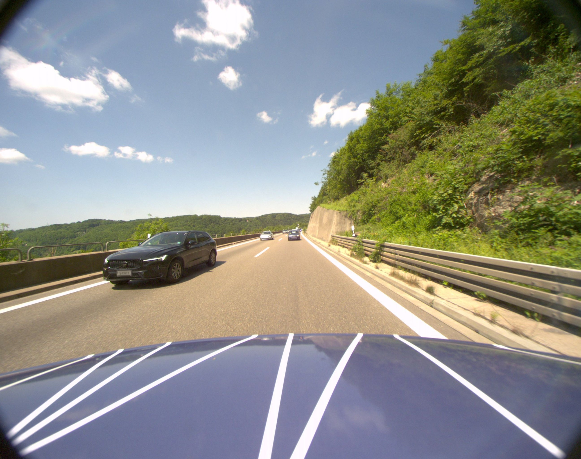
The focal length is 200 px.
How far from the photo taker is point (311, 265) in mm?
9199

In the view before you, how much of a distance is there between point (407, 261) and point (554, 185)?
4.15 meters

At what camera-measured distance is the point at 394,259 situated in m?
6.71

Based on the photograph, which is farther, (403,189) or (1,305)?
(403,189)

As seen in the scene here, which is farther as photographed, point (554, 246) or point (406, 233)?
point (406, 233)

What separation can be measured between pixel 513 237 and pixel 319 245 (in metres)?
14.9

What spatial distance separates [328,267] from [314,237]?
2513 centimetres

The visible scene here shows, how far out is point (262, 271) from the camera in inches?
326

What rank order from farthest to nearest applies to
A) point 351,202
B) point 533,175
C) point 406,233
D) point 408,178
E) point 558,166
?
point 351,202 > point 408,178 > point 406,233 > point 533,175 > point 558,166

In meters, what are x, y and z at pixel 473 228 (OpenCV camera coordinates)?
(6.45, -0.11, 7.24)

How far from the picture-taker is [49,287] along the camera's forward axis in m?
6.26

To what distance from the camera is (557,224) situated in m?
4.40

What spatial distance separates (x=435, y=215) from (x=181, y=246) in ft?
35.9

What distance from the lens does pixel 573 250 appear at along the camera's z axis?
135 inches

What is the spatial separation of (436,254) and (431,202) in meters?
3.25

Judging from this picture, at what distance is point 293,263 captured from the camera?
9822 millimetres

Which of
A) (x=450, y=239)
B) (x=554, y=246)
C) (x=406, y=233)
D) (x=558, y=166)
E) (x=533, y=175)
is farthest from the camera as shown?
(x=406, y=233)

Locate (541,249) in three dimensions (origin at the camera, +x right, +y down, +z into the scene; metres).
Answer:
(5.45, 0.39, 4.45)

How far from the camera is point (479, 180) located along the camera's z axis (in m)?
7.27

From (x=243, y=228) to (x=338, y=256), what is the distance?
48691 mm

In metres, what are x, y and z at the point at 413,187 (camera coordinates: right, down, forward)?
(7.48, -2.68, 12.48)

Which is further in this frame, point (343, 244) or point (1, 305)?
point (343, 244)

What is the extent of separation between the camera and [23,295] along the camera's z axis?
5.52 m
